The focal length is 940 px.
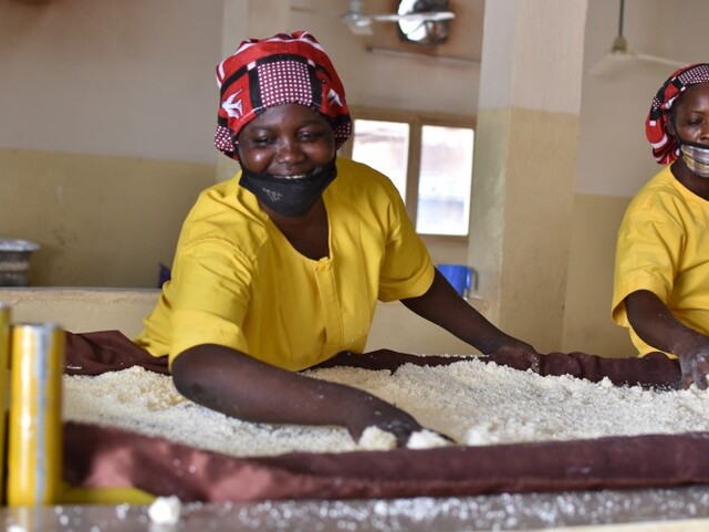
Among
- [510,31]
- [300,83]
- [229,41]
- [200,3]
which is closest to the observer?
[300,83]

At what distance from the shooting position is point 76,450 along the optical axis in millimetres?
1314

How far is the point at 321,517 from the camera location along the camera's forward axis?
48.6 inches

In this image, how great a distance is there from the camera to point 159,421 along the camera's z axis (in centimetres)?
170

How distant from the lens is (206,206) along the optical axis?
200 centimetres

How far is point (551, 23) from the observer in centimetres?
424

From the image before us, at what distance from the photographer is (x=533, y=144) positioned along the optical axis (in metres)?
4.29

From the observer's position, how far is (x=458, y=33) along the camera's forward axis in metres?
7.68

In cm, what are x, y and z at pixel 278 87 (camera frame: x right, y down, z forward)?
(-16, -36, 192)

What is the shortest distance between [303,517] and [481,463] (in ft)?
0.94

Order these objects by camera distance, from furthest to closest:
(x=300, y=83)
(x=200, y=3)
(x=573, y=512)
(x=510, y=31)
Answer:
1. (x=200, y=3)
2. (x=510, y=31)
3. (x=300, y=83)
4. (x=573, y=512)

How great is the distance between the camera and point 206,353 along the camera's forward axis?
1.63m

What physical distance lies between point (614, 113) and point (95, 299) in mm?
5220

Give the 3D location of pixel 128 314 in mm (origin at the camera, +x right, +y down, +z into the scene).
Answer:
(-979, 211, 4103)

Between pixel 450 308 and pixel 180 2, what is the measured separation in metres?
5.02

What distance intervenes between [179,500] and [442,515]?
0.35 meters

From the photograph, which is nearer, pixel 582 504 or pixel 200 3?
pixel 582 504

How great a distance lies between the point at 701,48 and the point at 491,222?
4400mm

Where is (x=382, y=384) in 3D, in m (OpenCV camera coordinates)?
(0.06, 0.27, 2.17)

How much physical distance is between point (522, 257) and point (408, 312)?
0.60m

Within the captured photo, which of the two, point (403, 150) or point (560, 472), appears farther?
point (403, 150)

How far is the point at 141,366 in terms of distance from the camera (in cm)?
213

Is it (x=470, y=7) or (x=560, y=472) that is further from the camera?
(x=470, y=7)
